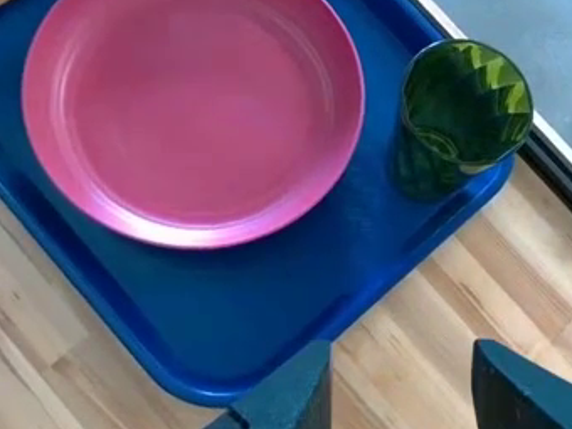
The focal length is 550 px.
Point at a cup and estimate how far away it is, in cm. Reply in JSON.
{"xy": [468, 101], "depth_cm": 39.3}
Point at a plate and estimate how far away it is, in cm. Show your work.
Position in the image: (195, 88)
Opposite edges: (22, 106), (362, 106)
Size in the image = 362 - 22 = 340 px
True size ≈ 24.9 cm
Depth = focal length * true size / size in the image = 550 * 24.9 / 340 = 40.3 cm
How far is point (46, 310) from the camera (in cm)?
40.3
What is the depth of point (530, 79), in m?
1.494
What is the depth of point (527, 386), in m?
0.083
